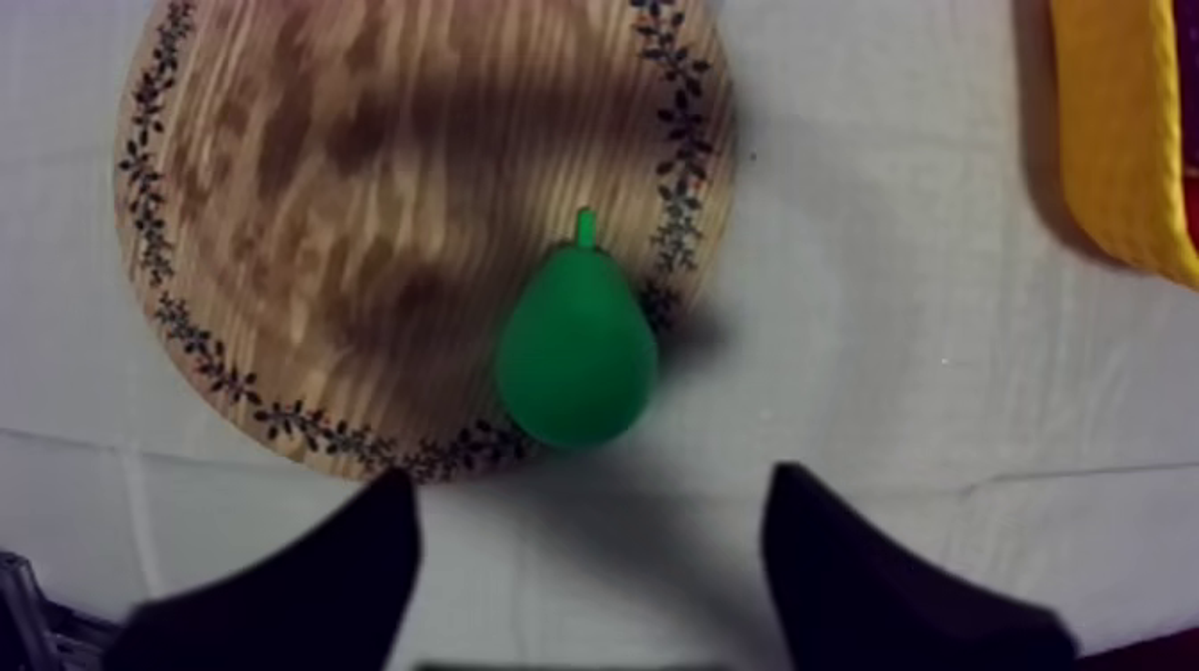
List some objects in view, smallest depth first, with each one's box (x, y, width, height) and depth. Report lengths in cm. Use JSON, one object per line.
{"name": "yellow basket", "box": [1053, 0, 146, 289], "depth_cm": 21.1}
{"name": "green toy pear", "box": [494, 211, 164, 239], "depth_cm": 23.5}
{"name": "round wooden board", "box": [116, 0, 617, 482], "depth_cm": 28.8}

